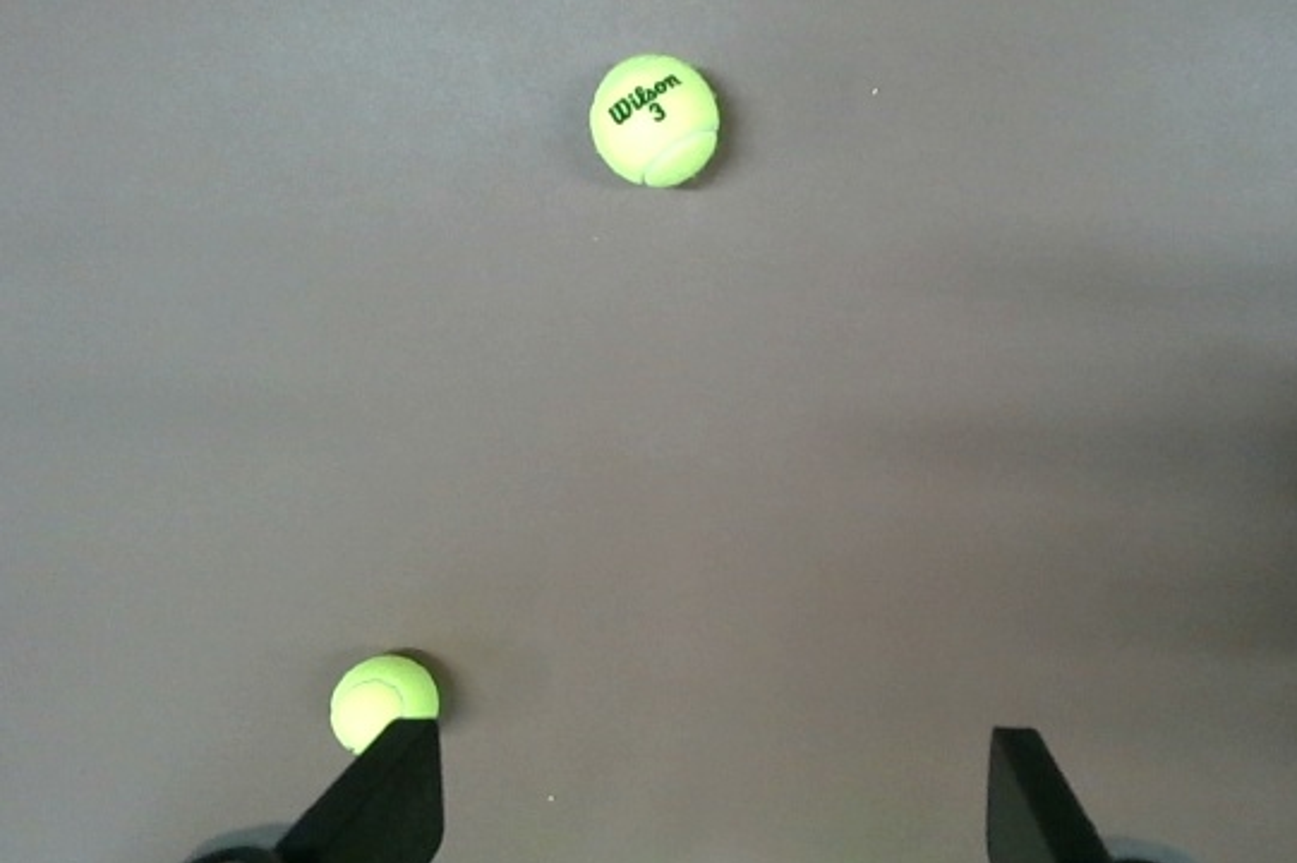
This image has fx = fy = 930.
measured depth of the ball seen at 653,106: 47.9 centimeters
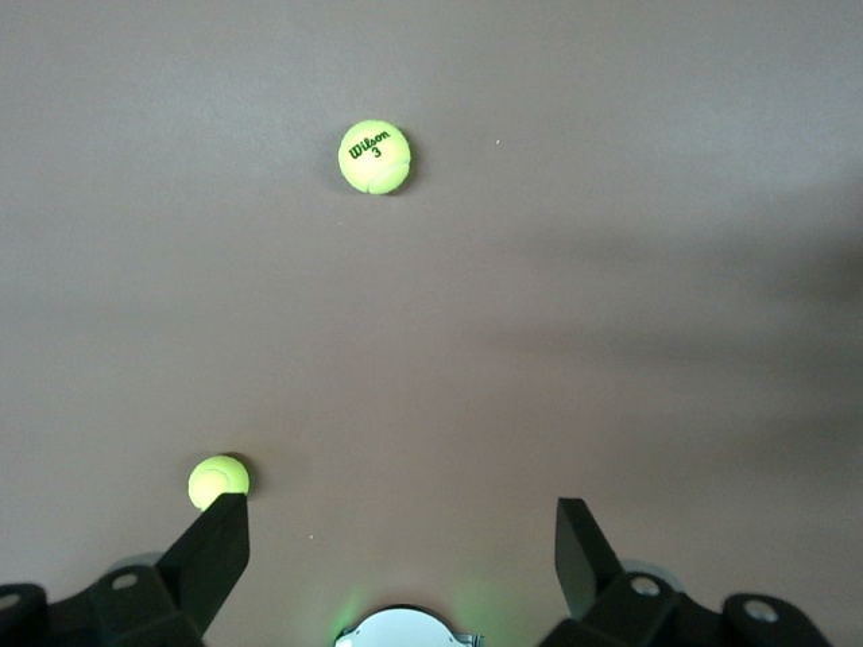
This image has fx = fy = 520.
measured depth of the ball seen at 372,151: 48.1 centimeters
